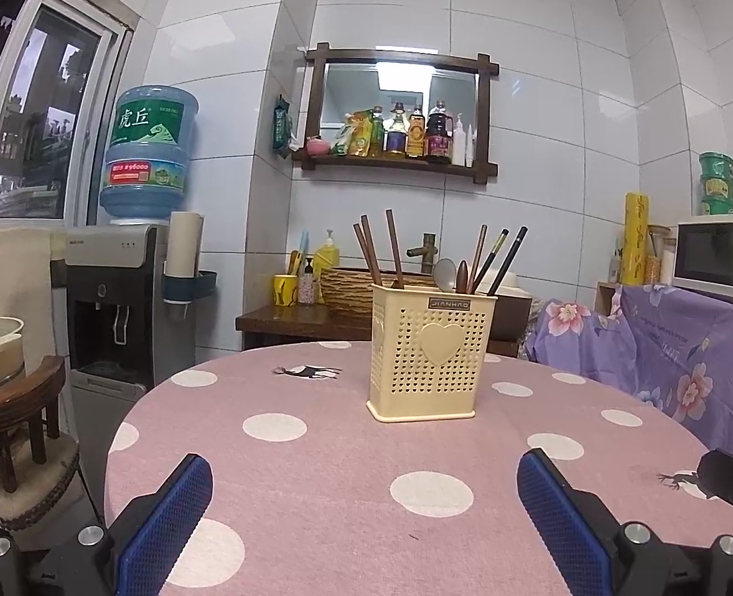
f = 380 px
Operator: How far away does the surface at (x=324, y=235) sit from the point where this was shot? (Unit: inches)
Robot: 57.9 in
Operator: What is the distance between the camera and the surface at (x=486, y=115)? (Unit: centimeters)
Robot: 134.3 cm
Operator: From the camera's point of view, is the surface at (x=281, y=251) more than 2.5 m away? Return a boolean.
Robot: false
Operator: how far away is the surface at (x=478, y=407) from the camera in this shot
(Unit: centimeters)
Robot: 49.3 cm
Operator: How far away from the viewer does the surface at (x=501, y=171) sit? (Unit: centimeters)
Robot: 139.3 cm
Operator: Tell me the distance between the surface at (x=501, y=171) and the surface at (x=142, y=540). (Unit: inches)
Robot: 61.3 in
